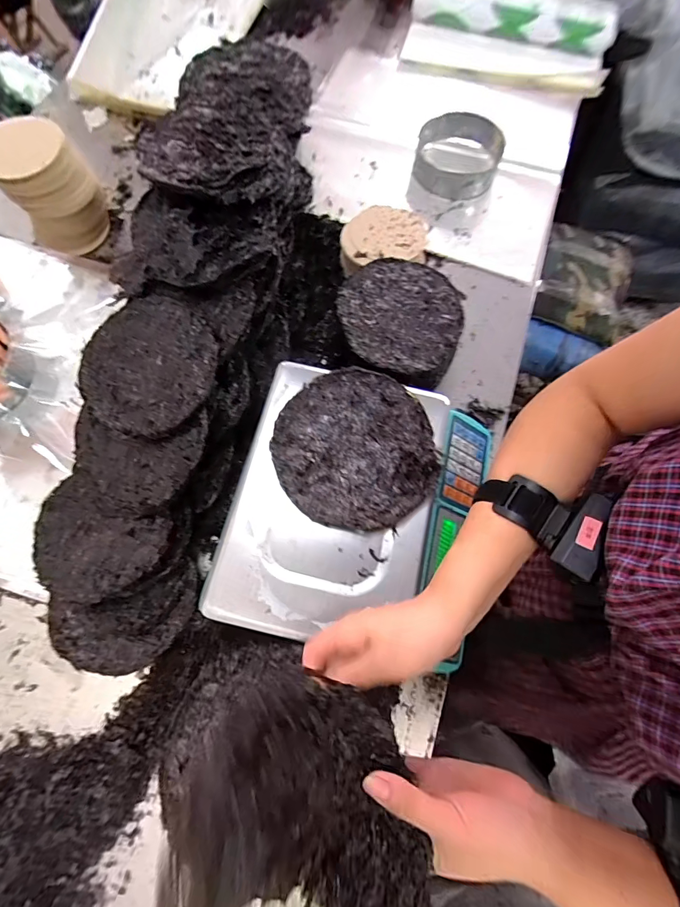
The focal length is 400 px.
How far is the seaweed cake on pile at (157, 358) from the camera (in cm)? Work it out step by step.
Opposite edges: (152, 294), (151, 439)
Actual span ≈ 20.0 cm
Apparent span = sqrt((152 - 151)^2 + (439 - 294)^2) = 145 px
Depth = focal length * actual span / apparent span = 400 * 20.0 / 145 = 55.2 cm
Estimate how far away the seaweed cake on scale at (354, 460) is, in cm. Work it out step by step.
Opposite edges: (269, 450), (437, 450)
Actual span ≈ 20.6 cm
Apparent span = 437 - 269 = 168 px
Depth = focal length * actual span / apparent span = 400 * 20.6 / 168 = 49.0 cm
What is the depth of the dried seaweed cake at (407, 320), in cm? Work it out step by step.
Opposite edges: (336, 315), (464, 315)
Actual span ≈ 19.6 cm
Apparent span = 464 - 336 = 128 px
Depth = focal length * actual span / apparent span = 400 * 19.6 / 128 = 61.3 cm
